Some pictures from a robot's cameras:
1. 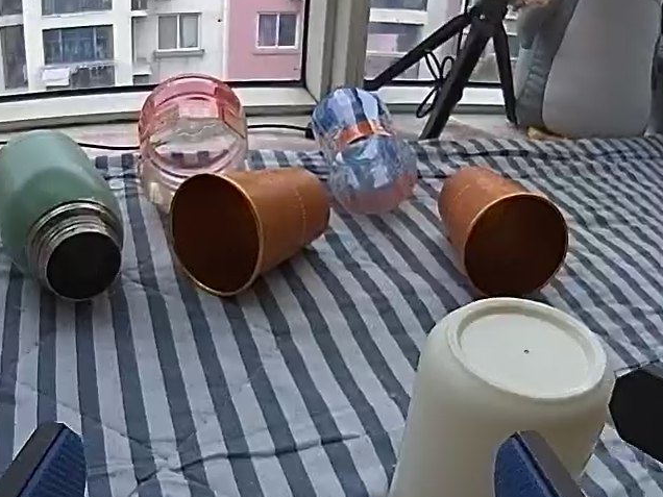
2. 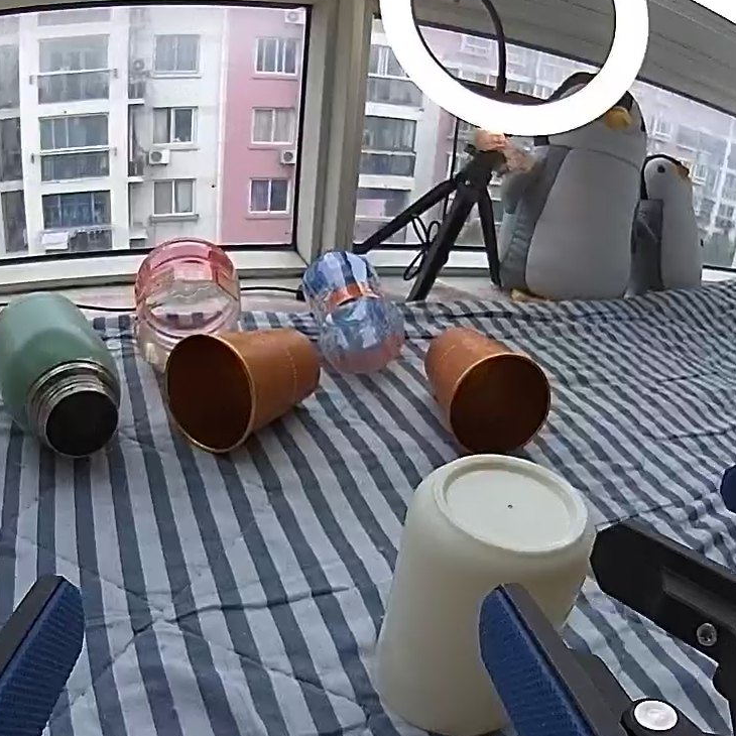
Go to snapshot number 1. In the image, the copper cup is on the left.
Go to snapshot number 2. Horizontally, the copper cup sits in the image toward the left.
